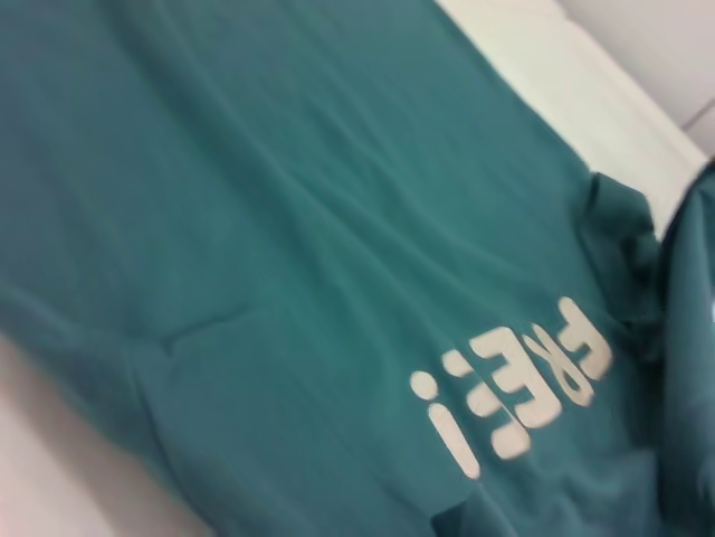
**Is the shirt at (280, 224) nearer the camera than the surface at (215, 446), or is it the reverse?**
Pretty sure it's the surface at (215, 446).

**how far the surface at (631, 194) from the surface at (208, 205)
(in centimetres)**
approx 35.4 cm

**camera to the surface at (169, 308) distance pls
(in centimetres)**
25.8 cm from the camera.

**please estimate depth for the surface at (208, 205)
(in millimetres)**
It's about 313 mm away.

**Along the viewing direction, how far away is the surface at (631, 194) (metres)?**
I'd estimate 0.526 m.

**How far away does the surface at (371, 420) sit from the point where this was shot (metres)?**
The camera is 0.280 m from the surface at (371, 420).

